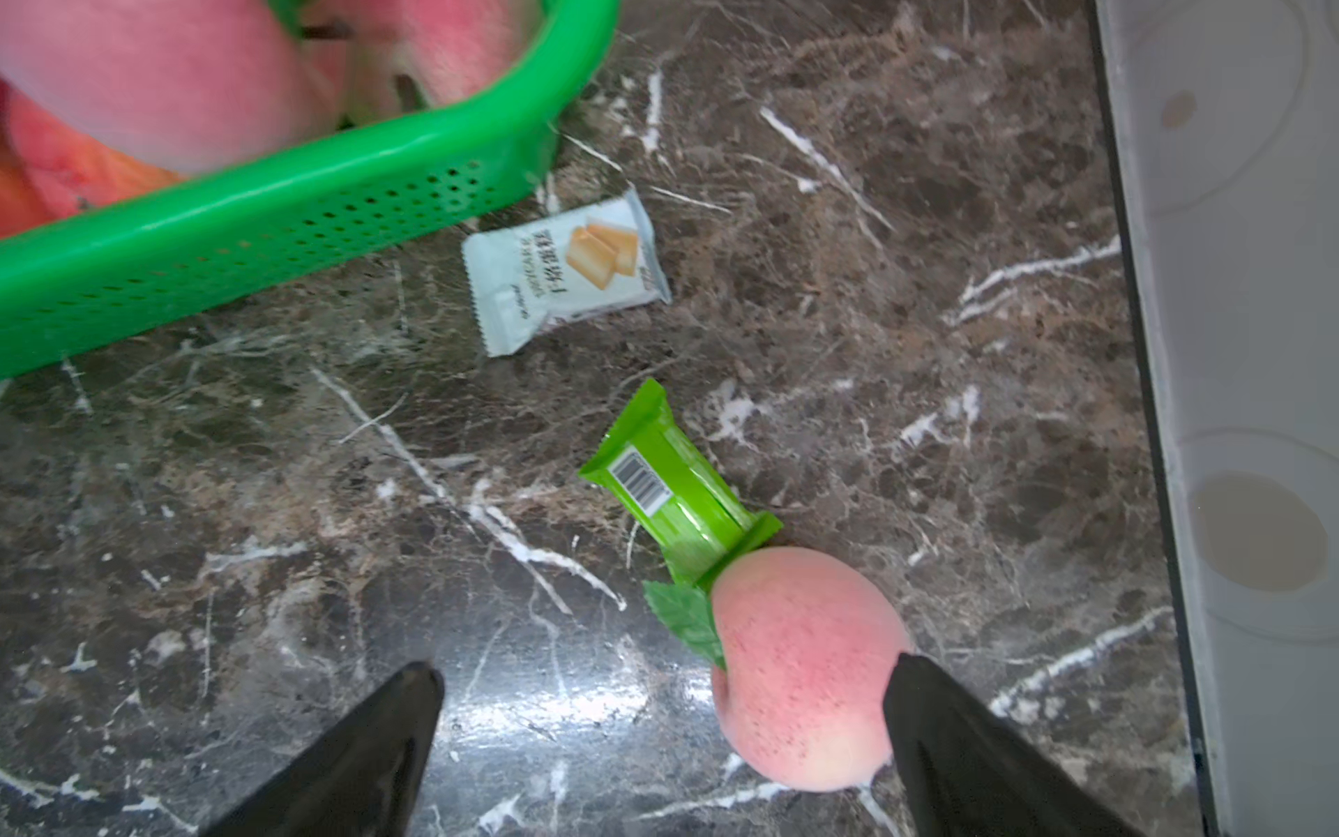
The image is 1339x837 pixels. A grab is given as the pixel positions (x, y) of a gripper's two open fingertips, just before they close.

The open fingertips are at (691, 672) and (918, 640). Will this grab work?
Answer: Yes

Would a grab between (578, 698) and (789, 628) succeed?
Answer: No

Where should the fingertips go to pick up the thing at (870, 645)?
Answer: [[729, 762], [861, 553]]

